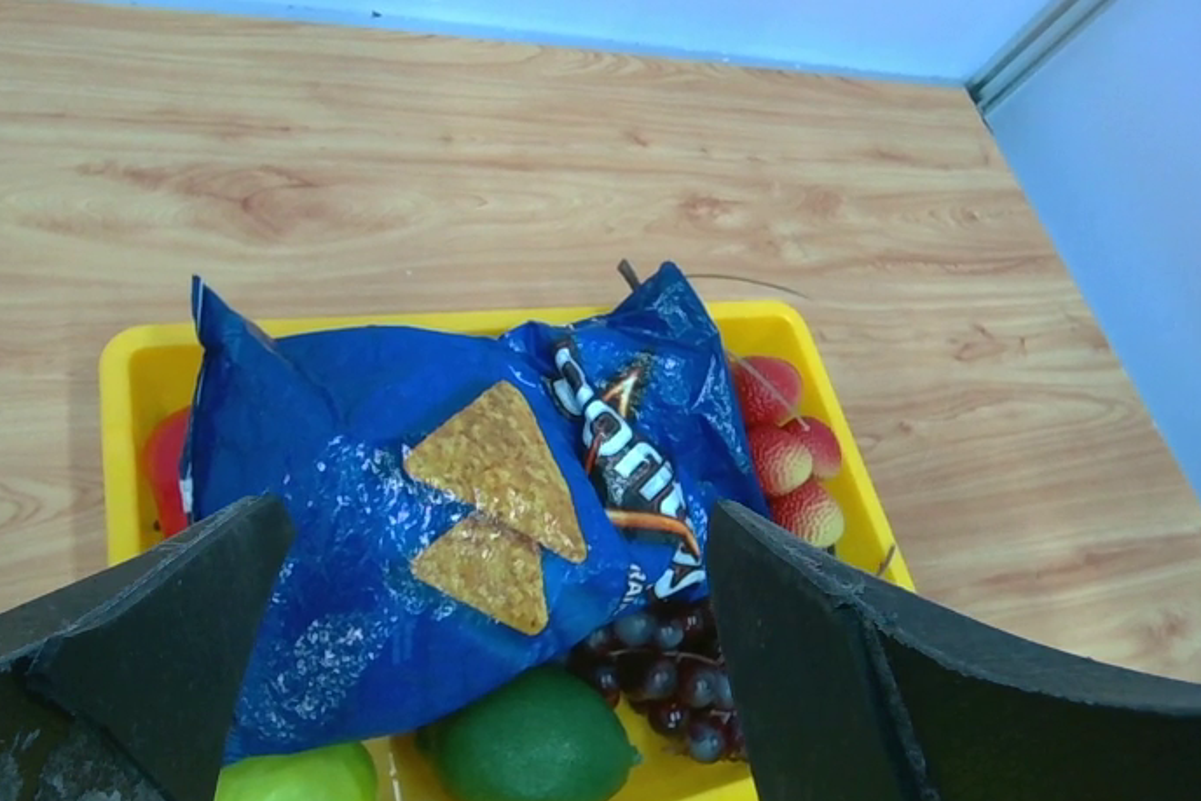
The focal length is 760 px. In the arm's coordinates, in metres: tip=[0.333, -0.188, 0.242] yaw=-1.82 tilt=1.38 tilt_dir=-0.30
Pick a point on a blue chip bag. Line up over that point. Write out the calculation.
Blue chip bag: pixel (318, 405)
Where the gripper would land: (385, 642)
Error right in the image ≈ -0.033 m
Error up in the image ≈ 0.075 m
Image right, in the arm's axes = (cos(yaw), sin(yaw)) = (cos(-1.82), sin(-1.82)) = (-0.247, -0.969)
Image up, in the arm's axes = (-sin(yaw), cos(yaw)) = (0.969, -0.247)
Move = error right × image right + error up × image up = -0.033 × (-0.247, -0.969) + 0.075 × (0.969, -0.247) = (0.081, 0.013) m
Goal = tip + move = (0.333, -0.188) + (0.081, 0.013) = (0.414, -0.175) m
Length of the move = √(0.081² + 0.013²) = 0.082 m
Lined up already (within 0.02 m)? 0.082 ≥ 0.02, so no
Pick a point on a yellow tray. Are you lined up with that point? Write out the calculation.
Yellow tray: pixel (678, 794)
Where the gripper would land: (385, 642)
Error right in the image ≈ 0.136 m
Error up in the image ≈ -0.044 m
Image right, in the arm's axes = (cos(yaw), sin(yaw)) = (cos(-1.82), sin(-1.82)) = (-0.247, -0.969)
Image up, in the arm's axes = (-sin(yaw), cos(yaw)) = (0.969, -0.247)
Move = error right × image right + error up × image up = 0.136 × (-0.247, -0.969) + (-0.044) × (0.969, -0.247) = (-0.076, -0.121) m
Goal = tip + move = (0.333, -0.188) + (-0.076, -0.121) = (0.257, -0.309) m
Length of the move = √((-0.076)² + (-0.121)²) = 0.143 m
Lined up (within 0.02 m)? 0.143 ≥ 0.02, so no
